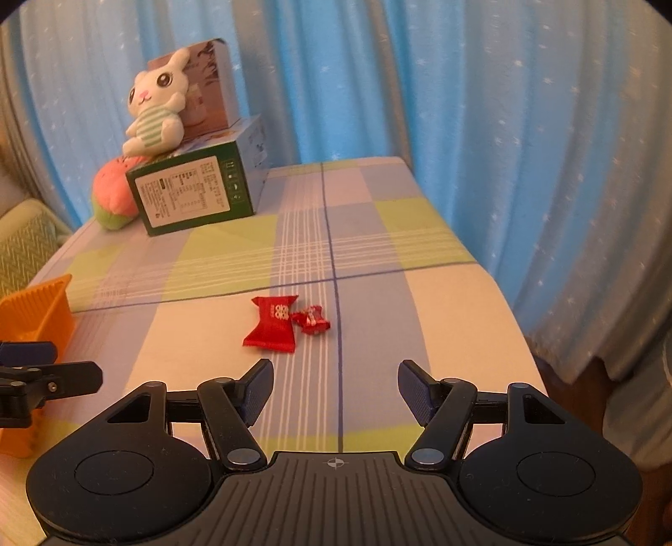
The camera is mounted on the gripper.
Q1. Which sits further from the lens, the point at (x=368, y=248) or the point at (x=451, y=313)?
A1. point at (x=368, y=248)

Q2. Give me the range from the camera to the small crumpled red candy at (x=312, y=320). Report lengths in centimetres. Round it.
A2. 28

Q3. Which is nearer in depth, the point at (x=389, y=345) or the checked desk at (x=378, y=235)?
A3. point at (x=389, y=345)

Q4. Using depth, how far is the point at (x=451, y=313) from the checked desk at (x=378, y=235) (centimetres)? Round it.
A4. 15

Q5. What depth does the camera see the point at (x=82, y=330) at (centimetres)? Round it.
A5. 32

